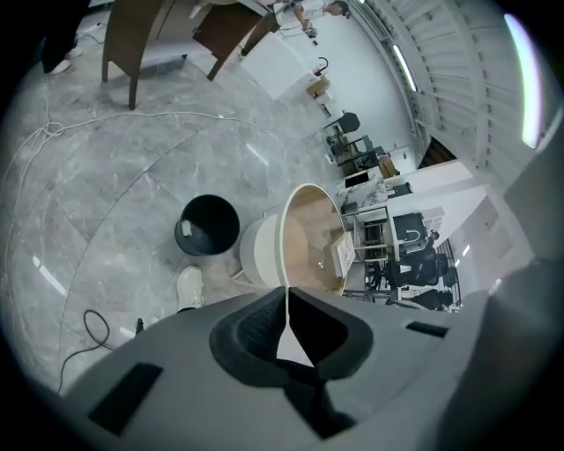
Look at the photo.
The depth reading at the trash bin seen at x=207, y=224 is 60 centimetres.
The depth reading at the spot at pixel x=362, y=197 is 204 centimetres.
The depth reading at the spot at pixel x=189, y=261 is 53 centimetres.
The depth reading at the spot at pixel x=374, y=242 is 169 centimetres.
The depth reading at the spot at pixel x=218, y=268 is 63 centimetres.
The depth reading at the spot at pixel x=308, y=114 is 215 centimetres.
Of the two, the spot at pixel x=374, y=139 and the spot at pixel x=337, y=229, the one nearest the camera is the spot at pixel x=337, y=229.
